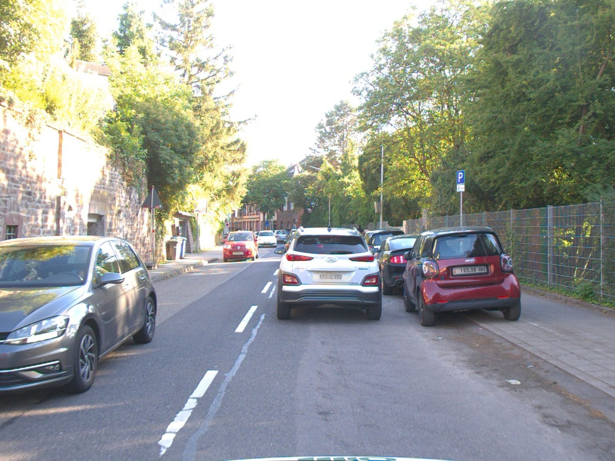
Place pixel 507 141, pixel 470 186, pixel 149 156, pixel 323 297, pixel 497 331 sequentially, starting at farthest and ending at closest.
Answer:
1. pixel 149 156
2. pixel 470 186
3. pixel 507 141
4. pixel 323 297
5. pixel 497 331

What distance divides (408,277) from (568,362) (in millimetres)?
5015

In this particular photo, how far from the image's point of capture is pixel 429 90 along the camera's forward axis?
95.8 ft

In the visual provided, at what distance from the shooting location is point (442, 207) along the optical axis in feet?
81.7

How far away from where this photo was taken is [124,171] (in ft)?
69.6

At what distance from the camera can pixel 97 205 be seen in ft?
60.0

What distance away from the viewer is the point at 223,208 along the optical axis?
54.7 metres

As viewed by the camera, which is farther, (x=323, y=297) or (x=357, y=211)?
(x=357, y=211)

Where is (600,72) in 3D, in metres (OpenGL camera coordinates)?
(6.86, 3.54, -14.47)

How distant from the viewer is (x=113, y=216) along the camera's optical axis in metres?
20.0

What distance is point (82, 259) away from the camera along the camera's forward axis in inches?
294

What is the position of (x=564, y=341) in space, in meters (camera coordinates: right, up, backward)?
(3.39, -1.40, -8.19)

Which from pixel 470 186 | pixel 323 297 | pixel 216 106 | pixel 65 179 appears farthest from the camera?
pixel 216 106

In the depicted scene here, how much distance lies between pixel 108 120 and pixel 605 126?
17010 millimetres

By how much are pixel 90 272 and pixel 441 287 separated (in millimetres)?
5702

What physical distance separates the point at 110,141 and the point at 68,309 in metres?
16.1

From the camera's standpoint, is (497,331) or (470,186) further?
(470,186)

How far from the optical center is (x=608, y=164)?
14.7 metres

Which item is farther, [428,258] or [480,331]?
[428,258]

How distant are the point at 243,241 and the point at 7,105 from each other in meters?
20.2

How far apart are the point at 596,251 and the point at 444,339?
4.79 m

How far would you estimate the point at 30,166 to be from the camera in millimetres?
13647

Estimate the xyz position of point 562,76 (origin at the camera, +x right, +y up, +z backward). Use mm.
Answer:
(6632, 3817, -16029)
